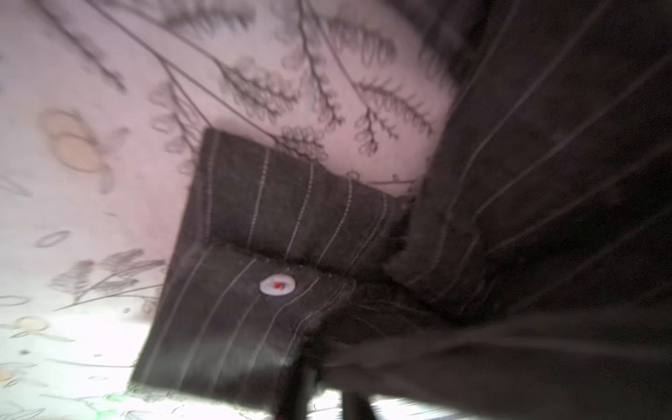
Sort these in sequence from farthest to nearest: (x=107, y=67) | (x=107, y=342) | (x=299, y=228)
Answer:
(x=107, y=342) > (x=299, y=228) > (x=107, y=67)

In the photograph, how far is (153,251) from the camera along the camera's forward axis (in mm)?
74

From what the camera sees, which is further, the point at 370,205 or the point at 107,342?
the point at 107,342

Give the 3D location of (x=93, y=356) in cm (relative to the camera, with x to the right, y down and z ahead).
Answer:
(-9.8, 5.3, 9.8)

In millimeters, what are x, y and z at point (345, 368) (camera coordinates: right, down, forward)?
(6, 42, 72)

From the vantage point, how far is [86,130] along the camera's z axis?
53 mm

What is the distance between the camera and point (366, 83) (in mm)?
57

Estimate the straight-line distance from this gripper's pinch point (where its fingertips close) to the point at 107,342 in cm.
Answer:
8.8

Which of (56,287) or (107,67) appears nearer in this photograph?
(107,67)

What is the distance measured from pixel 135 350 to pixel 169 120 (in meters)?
0.098

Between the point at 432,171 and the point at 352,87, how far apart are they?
3.4 cm

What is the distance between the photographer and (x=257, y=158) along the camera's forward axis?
6.2cm

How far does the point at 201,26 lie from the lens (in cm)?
4.7

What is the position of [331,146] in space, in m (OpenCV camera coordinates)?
(0.001, -0.019, 0.064)

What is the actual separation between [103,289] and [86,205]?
33 mm

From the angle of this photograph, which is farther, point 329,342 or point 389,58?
point 329,342

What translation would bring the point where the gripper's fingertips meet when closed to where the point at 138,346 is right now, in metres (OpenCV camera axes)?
(-0.079, -0.001, 0.005)

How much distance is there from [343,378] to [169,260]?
0.065m

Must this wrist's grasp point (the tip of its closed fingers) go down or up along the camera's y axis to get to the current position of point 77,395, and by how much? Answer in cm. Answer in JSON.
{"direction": "down", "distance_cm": 2.8}

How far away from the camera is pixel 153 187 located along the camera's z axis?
0.206 ft

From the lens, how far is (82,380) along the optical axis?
0.350ft

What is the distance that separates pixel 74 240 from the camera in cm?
6.8

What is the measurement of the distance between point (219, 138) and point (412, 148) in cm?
5.2

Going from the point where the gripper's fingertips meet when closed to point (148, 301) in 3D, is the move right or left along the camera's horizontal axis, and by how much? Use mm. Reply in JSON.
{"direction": "left", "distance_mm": 64}

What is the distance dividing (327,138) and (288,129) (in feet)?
0.034

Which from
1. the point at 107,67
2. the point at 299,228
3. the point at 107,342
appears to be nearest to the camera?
the point at 107,67

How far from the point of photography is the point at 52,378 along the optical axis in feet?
0.336
